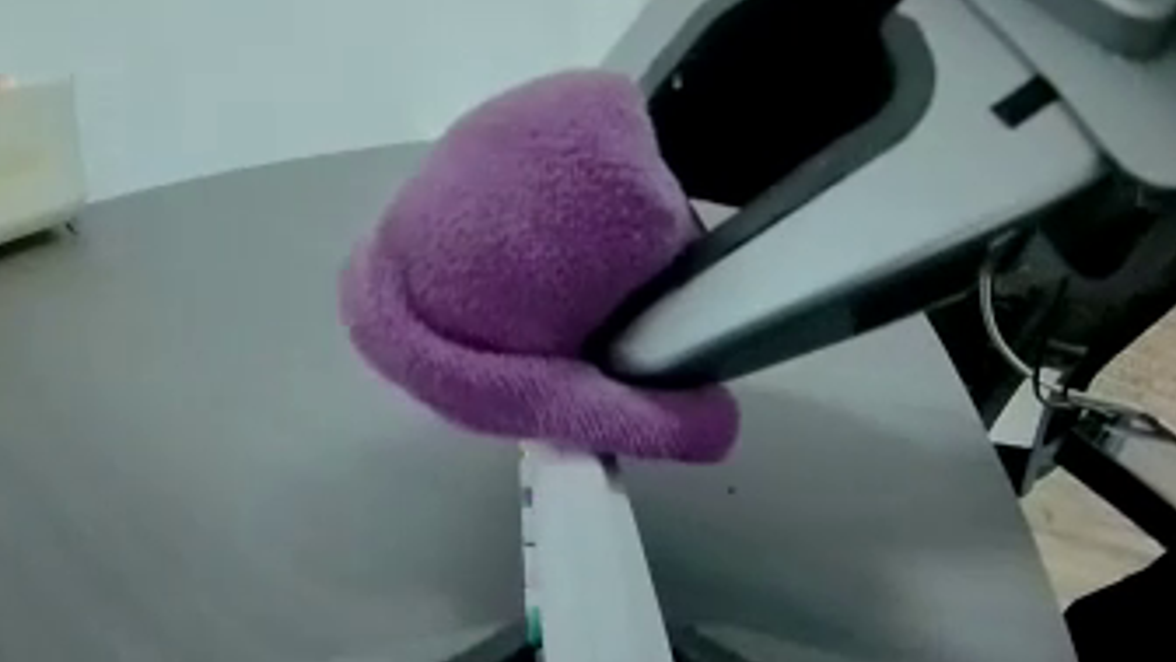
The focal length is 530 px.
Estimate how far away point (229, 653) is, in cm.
10.0
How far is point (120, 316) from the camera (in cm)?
22.9
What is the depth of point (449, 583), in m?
0.129
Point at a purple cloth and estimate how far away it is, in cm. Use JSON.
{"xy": [547, 211], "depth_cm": 7.9}
